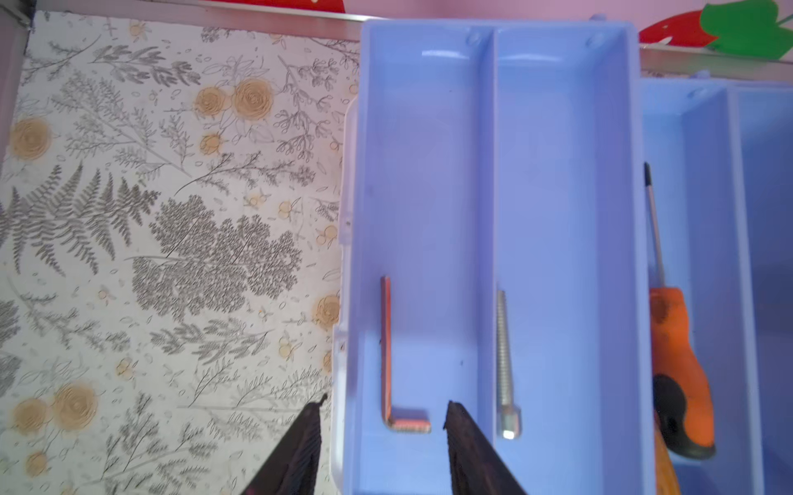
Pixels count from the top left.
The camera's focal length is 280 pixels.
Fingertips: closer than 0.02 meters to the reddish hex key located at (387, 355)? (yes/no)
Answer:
no
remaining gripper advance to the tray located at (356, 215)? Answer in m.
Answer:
Something like 0.056 meters.
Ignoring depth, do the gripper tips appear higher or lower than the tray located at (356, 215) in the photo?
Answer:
The gripper tips are lower in the photo.
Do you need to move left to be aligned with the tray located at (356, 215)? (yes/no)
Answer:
yes
